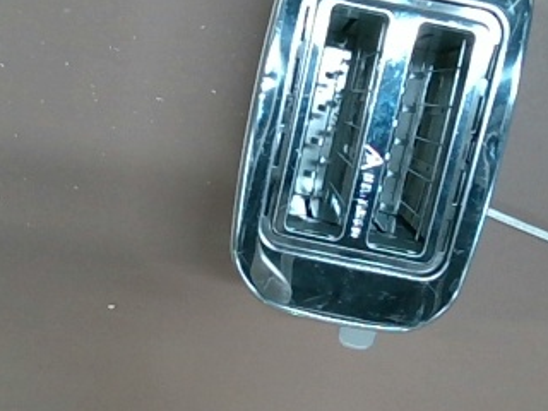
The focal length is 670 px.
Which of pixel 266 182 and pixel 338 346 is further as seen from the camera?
pixel 338 346

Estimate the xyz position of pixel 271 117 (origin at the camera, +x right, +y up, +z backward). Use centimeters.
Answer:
(-0.2, 5.3, -40.3)

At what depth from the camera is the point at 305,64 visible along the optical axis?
1.299 feet

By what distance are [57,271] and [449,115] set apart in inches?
14.92

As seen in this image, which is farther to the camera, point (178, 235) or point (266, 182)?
point (178, 235)

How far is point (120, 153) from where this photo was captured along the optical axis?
58.6cm

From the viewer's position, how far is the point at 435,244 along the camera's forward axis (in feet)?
1.352

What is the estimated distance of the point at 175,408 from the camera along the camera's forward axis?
0.625 m

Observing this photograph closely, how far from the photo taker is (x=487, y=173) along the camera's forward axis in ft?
1.327

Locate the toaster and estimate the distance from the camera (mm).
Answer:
(386, 125), 401 mm

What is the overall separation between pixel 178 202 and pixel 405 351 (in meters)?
0.248

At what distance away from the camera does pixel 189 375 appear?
0.619 meters

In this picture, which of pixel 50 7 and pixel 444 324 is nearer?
pixel 50 7

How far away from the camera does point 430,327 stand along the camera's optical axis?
1.992ft

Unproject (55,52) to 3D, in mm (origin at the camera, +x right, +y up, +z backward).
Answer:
(-190, 133, -572)

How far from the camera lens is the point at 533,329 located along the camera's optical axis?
605 millimetres

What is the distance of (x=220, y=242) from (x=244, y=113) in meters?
0.117

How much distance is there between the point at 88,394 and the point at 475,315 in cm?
36.9
